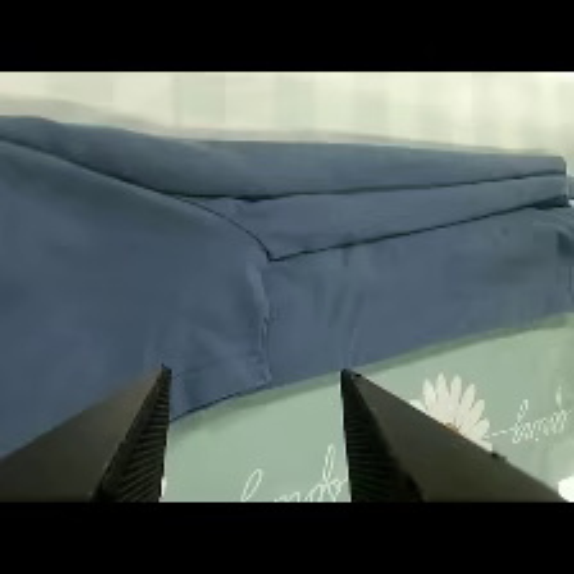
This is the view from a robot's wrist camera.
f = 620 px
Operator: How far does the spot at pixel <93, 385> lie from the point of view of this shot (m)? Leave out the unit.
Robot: 0.338
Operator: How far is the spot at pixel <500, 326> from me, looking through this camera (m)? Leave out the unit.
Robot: 0.565
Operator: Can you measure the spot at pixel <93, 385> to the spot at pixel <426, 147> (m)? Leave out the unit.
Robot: 0.343
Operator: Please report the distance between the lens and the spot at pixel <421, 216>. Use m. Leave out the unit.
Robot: 0.508
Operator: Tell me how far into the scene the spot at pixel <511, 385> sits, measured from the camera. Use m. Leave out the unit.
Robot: 0.569
